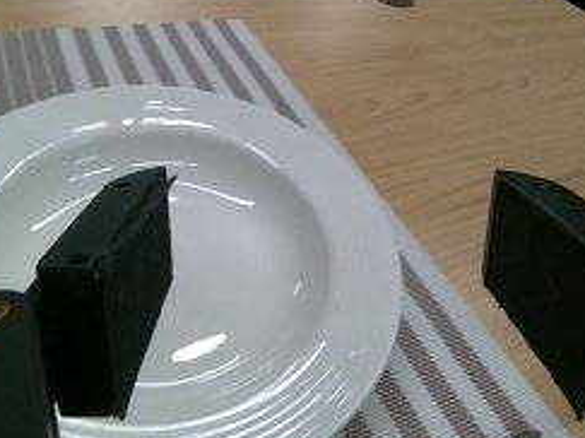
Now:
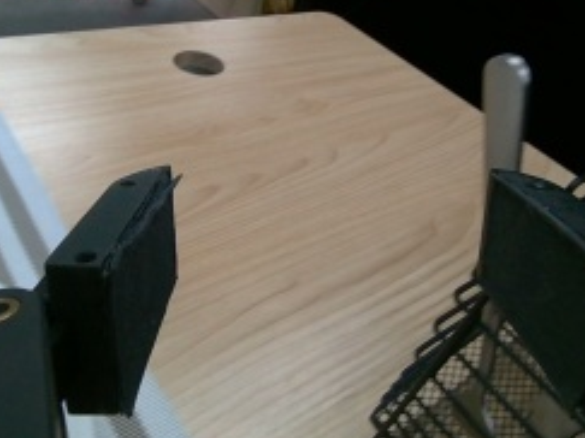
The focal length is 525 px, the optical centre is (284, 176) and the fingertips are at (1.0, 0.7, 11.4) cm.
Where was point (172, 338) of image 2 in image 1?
[407, 196]
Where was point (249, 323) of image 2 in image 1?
[469, 196]
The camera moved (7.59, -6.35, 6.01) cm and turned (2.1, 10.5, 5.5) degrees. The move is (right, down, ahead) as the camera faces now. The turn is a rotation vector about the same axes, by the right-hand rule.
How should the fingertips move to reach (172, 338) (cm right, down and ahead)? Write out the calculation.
Match in image 1: (407, 196)
Lens distortion: small
Corrected for the turn = (407, 196) rotated by (-2.1, -10.5, -5.5) degrees = (311, 208)
Disparity in x = 311 − 172 = 139 px
Pixels from centre = 311 − 284 = 27 px
Depth = (focal length × move right − pixels from centre × move ahead) ÷ disparity = (525 × 7.59 − 27 × 6.01) ÷ 139 = (3984.75 − 162.27) ÷ 139 = 3822.48 ÷ 139 = 27.5 cm
Right of the camera = (x − centre x) × depth ÷ focal length = (172 − 284) × 27.5 ÷ 525 = -5.9 cm
Down from the camera = (y − centre y) × depth ÷ focal length = (338 − 176) × 27.5 ÷ 525 = 8.5 cm
Offset = (right, down, depth) − fingertips = (-5.9, 8.5, 27.5) − (1.0, 0.7, 11.4) = (-6.9, 7.8, 16.1) cm
Between the fingers? no
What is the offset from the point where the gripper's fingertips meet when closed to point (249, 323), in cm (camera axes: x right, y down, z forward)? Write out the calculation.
Match in image 1: (469, 196)
Lens distortion: small
Corrected for the turn = (469, 196) rotated by (-2.1, -10.5, -5.5) degrees = (369, 201)
Disparity in y = 201 − 323 = -122 px
Pixels from centre = 201 − 176 = 25 px
Depth = (focal length × move down − pixels from centre × move ahead) ÷ disparity = (525 × (-6.35) − 25 × 6.01) ÷ (-122) = (-3333.75 − 150.25) ÷ (-122) = -3484 ÷ (-122) = 28.6 cm
Right of the camera = (x − centre x) × depth ÷ focal length = (249 − 284) × 28.6 ÷ 525 = -1.9 cm
Down from the camera = (y − centre y) × depth ÷ focal length = (323 − 176) × 28.6 ÷ 525 = 8.0 cm
Offset = (right, down, depth) − fingertips = (-1.9, 8.0, 28.6) − (1.0, 0.7, 11.4) = (-2.9, 7.3, 17.2) cm
Between the fingers? no
